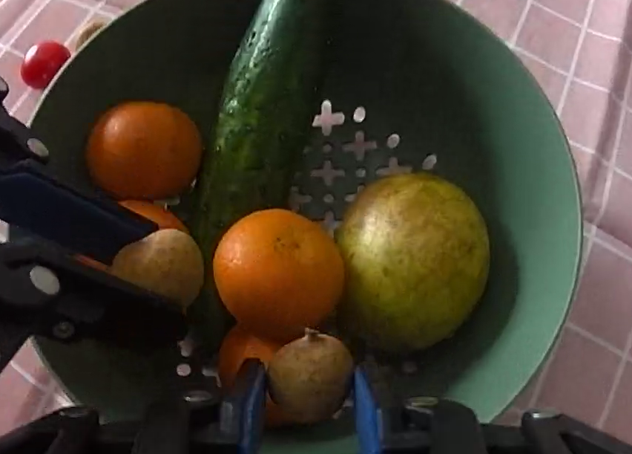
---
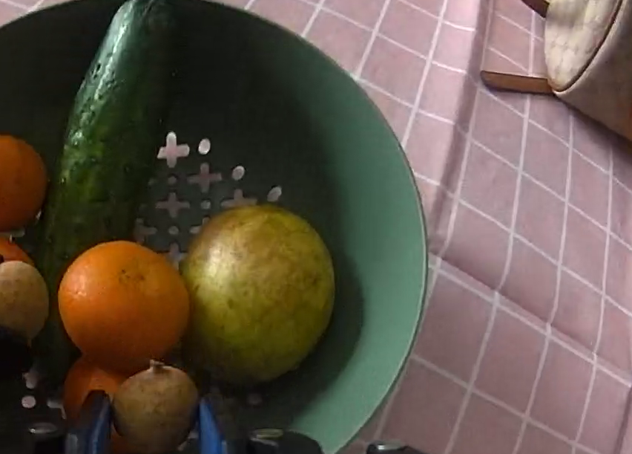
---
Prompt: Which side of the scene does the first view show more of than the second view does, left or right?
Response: left

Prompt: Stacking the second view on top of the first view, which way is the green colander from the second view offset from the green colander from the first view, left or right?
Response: left

